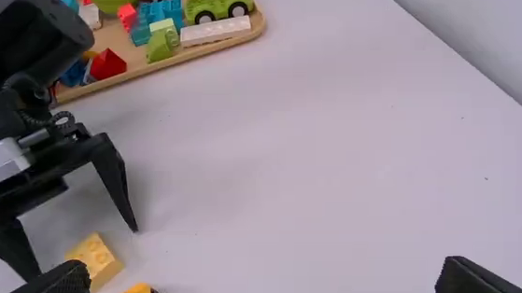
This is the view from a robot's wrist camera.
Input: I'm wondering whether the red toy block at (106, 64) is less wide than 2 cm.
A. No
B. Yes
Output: A.
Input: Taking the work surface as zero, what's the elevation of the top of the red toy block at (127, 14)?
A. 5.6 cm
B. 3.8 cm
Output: B.
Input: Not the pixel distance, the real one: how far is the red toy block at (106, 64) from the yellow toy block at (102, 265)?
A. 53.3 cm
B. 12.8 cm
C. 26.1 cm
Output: C.
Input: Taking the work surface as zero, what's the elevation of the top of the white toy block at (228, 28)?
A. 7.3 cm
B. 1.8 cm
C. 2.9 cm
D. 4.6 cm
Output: B.
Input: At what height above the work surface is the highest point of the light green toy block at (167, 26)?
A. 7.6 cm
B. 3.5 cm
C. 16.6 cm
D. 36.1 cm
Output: B.
